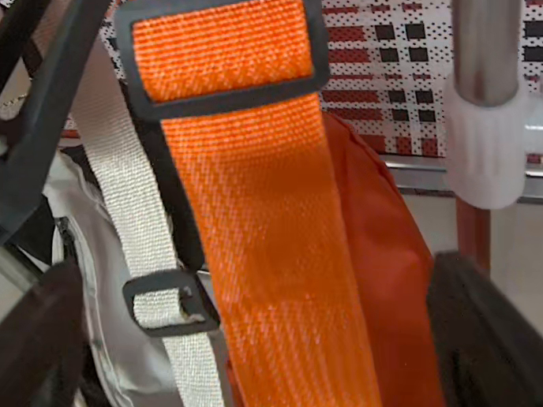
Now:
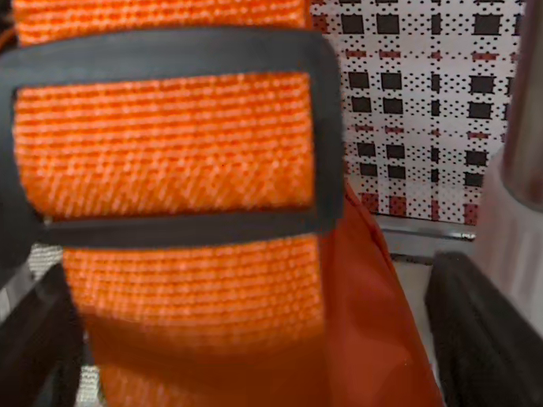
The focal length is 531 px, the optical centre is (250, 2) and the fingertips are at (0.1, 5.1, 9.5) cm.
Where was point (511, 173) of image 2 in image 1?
[460, 80]
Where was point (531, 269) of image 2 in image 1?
[479, 152]
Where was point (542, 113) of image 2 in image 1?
[474, 27]
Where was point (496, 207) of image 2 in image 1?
[451, 107]
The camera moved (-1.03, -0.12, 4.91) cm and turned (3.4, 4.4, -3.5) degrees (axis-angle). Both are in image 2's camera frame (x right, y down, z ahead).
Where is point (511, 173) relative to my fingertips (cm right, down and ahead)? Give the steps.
In image 1: (460, 80)
Lens distortion: small
With the camera's turn undone = (460, 80) rotated by (-3.4, -4.4, 3.5) degrees = (410, 121)
Parallax in x = 410 - 511 = -101 px
Pixels from centre = 410 - 250 = 160 px
Depth = (focal length * move right - pixels from centre * move ahead) / parallax = (531 * (-1.03) - 160 * 4.91) / (-101) = (-546.93 - 785.6) / (-101) = -1332.53 / (-101) = 13.2 cm
Right of the camera ≈ 6.5 cm
Down from the camera ≈ 4.0 cm
From the fingertips = (right, down, depth) - fingertips = (6.5, 4.0, 13.2) - (0.1, 5.1, 9.5) = (6.4, -1.1, 3.7) cm
Between the fingers? no
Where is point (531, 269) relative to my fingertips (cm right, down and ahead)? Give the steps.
In image 1: (479, 152)
Lens distortion: small
With the camera's turn undone = (479, 152) rotated by (-3.4, -4.4, 3.5) degrees = (426, 194)
Parallax in x = 426 - 531 = -105 px
Pixels from centre = 426 - 250 = 176 px
Depth = (focal length * move right - pixels from centre * move ahead) / parallax = (531 * (-1.03) - 176 * 4.91) / (-105) = (-546.93 - 864.16) / (-105) = -1411.09 / (-105) = 13.4 cm
Right of the camera ≈ 7.1 cm
Down from the camera ≈ 6.3 cm
From the fingertips = (right, down, depth) - fingertips = (7.1, 6.3, 13.4) - (0.1, 5.1, 9.5) = (7.0, 1.2, 3.9) cm
Between the fingers? no
